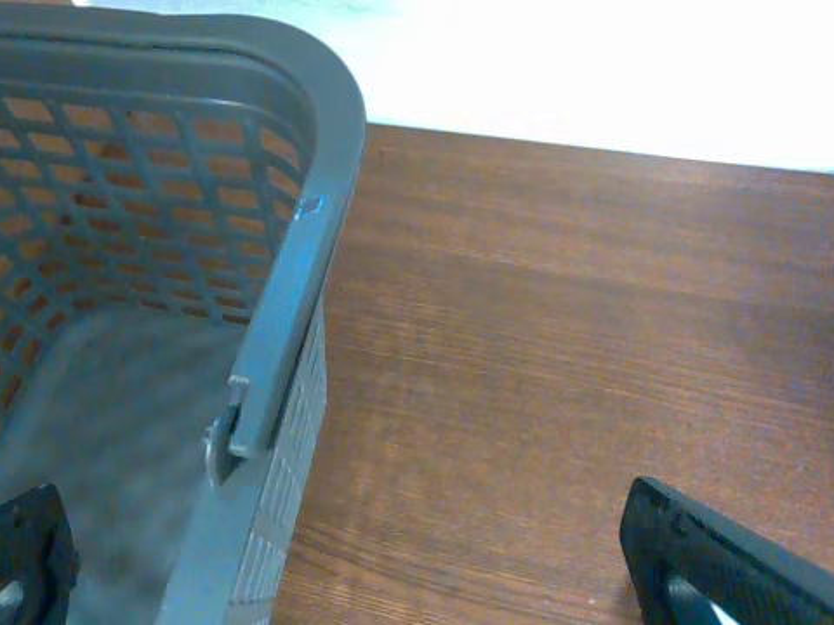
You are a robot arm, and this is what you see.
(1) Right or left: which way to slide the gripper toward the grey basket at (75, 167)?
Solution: left
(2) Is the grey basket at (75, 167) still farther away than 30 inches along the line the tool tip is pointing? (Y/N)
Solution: N
